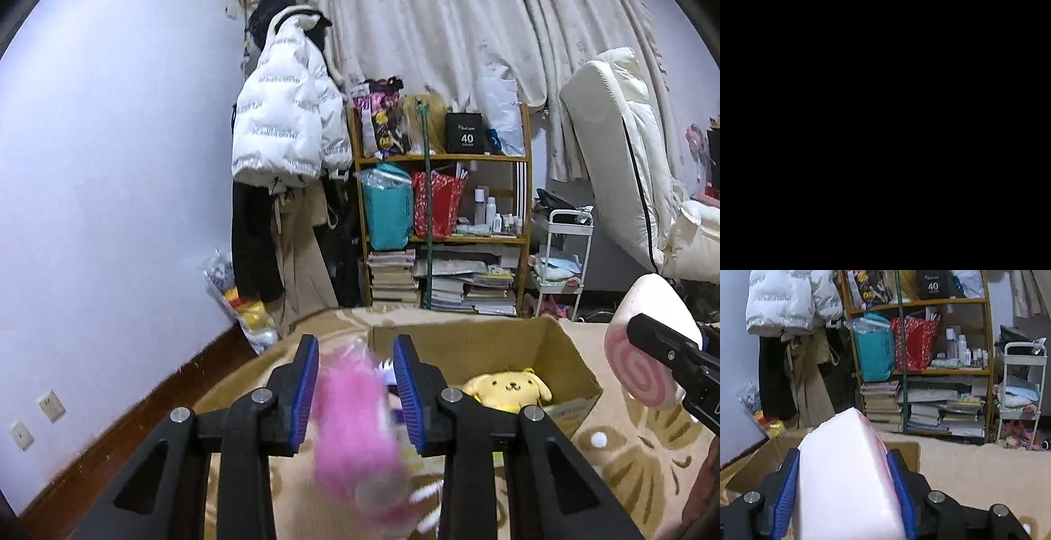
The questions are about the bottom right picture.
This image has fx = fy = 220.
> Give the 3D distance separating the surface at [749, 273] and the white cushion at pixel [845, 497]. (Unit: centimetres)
They're about 148.9 centimetres apart.
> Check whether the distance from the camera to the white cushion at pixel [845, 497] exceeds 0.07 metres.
Yes.
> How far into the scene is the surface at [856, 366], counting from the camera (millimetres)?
Looks like 1132 millimetres.
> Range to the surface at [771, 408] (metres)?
Close to 1.057 metres.
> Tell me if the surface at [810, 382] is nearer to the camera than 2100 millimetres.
Yes.
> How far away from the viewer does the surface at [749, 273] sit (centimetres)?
The surface at [749, 273] sits about 101.5 centimetres away.
